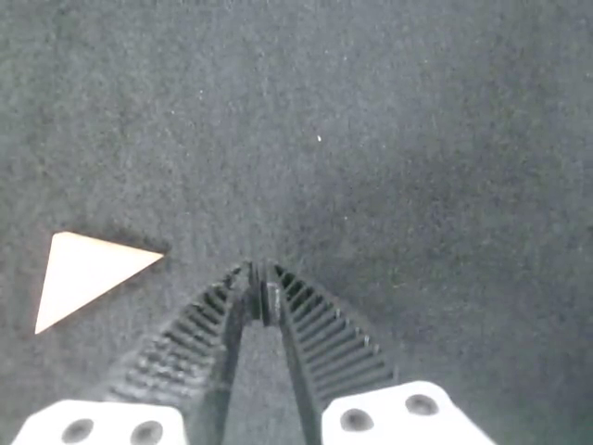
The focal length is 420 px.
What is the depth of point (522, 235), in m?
0.143
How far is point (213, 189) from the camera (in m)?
0.145
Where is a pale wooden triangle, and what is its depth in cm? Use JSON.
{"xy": [88, 271], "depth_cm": 13.9}
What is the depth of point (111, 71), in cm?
14.4
